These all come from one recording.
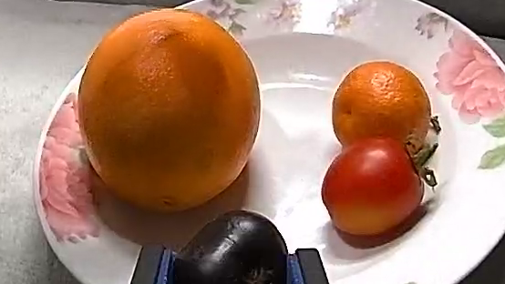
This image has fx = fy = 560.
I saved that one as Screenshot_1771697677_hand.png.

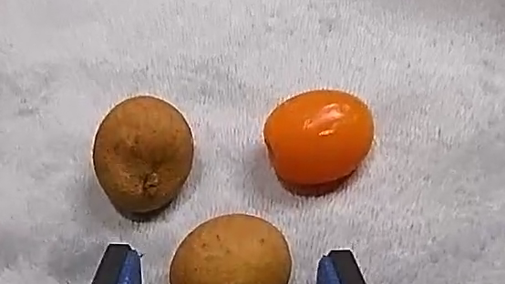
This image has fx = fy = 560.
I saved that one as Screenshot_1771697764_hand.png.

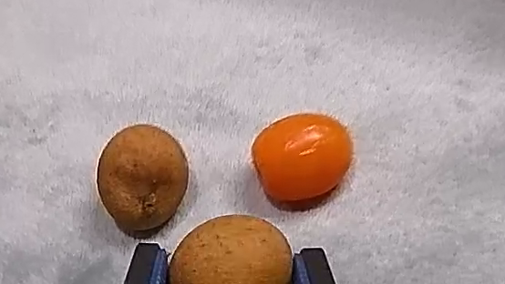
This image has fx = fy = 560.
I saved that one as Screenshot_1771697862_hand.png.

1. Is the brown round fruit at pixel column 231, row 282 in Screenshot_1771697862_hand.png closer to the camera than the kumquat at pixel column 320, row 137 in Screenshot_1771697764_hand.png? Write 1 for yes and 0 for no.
1
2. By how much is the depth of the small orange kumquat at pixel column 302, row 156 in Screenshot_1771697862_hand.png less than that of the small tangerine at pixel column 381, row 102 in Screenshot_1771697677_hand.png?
3.8 cm.
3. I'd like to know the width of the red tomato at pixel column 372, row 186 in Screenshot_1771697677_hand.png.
3.1 cm.
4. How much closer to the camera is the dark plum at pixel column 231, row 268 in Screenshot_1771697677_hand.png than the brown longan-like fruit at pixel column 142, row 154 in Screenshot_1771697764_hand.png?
2.2 cm.
